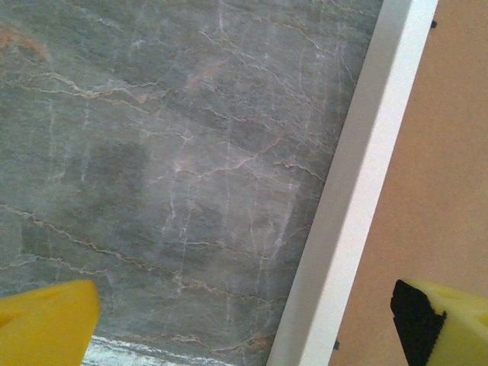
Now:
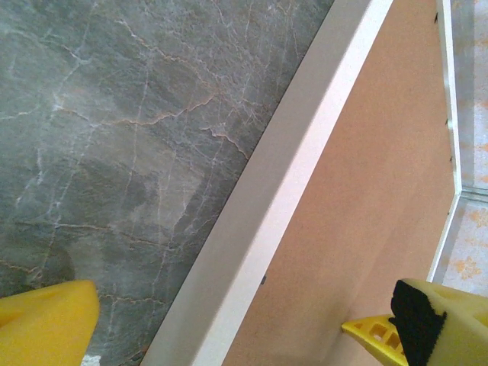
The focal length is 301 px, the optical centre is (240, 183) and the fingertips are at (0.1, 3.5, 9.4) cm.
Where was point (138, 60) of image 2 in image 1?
[221, 128]
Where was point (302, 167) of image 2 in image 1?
[371, 174]
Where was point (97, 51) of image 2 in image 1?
[195, 130]
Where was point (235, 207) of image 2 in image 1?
[320, 221]
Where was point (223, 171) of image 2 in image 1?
[299, 193]
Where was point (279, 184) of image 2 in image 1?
[351, 195]
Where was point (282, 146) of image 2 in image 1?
[347, 164]
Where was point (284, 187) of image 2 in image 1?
[356, 195]
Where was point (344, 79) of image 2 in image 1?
[395, 95]
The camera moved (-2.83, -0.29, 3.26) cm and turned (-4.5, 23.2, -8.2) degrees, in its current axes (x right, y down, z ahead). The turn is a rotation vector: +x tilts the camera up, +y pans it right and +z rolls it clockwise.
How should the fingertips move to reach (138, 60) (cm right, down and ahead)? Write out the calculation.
Same point in image 1: (221, 128)
Lens distortion: small
Corrected for the turn = (221, 128) rotated by (4.5, -23.2, 8.2) degrees = (98, 83)
Shift in x = 98 - 138 = -40 px
Pixels from centre = 98 - 240 = -142 px
Depth = (focal length * move right - pixels from centre * move ahead) / shift = (301 * (-2.83) - (-142) * 3.26) / (-40) = (-851.83 - (-462.92)) / (-40) = -388.91 / (-40) = 9.7 cm
Right of the camera = (x - centre x) * depth / focal length = (138 - 240) * 9.7 / 301 = -3.3 cm
Down from the camera = (y - centre y) * depth / focal length = (60 - 183) * 9.7 / 301 = -4.0 cm
From the fingertips = (right, down, depth) - fingertips = (-3.3, -4.0, 9.7) - (0.1, 3.5, 9.4) = (-3.4, -7.5, 0.3) cm
Between the fingers? no
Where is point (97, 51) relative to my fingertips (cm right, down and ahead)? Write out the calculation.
Same point in image 1: (195, 130)
Lens distortion: small, but there's too little parallax to triangulate reliably
Depth by eye ≈ 9.2 cm
Right of the camera = (x - centre x) * depth / focal length = (97 - 240) * 9.2 / 301 = -4.4 cm
Down from the camera = (y - centre y) * depth / focal length = (51 - 183) * 9.2 / 301 = -4.0 cm
From the fingertips = (right, down, depth) - fingertips = (-4.4, -4.0, 9.2) - (0.1, 3.5, 9.4) = (-4.5, -7.5, -0.2) cm
Between the fingers? no
